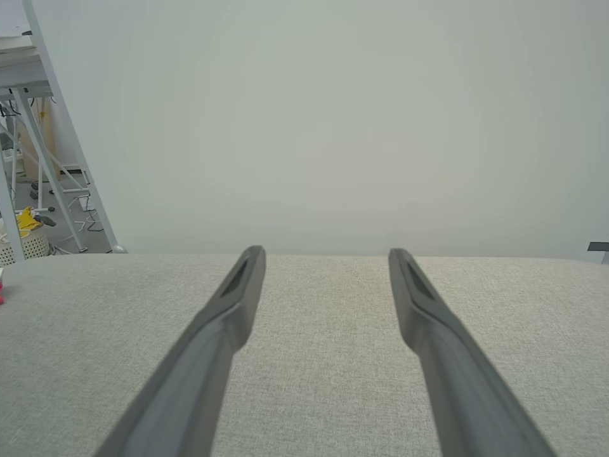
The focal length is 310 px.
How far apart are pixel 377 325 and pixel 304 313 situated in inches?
3.23

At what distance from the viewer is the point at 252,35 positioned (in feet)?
1.869

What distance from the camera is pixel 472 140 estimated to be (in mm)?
562

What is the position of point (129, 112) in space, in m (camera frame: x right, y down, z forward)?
(-0.389, -0.257, 0.693)

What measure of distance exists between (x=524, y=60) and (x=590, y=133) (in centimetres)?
17.8

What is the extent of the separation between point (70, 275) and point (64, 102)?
465 mm

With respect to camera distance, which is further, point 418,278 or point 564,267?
point 564,267

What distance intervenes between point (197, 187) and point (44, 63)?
0.430 metres

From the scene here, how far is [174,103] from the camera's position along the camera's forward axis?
2.167 ft

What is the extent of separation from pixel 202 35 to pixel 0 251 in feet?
4.588

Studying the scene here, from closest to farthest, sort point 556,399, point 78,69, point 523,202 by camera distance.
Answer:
point 556,399, point 523,202, point 78,69

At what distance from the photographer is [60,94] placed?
70.8 centimetres

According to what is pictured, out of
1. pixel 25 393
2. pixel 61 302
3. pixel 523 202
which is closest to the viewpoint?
pixel 25 393

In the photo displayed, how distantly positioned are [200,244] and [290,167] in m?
0.327

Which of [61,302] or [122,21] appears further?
[122,21]

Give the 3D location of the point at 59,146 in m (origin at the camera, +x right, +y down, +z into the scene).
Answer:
(-2.182, -0.733, 2.781)

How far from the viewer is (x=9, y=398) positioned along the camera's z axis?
284 millimetres

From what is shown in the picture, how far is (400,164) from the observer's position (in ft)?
2.000

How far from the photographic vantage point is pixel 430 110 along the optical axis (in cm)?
55.6

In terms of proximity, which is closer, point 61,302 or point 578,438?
point 578,438

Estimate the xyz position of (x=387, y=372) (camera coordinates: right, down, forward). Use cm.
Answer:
(7.4, 12.8, 27.4)

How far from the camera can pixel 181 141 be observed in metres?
0.695

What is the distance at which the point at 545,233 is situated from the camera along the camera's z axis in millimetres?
604
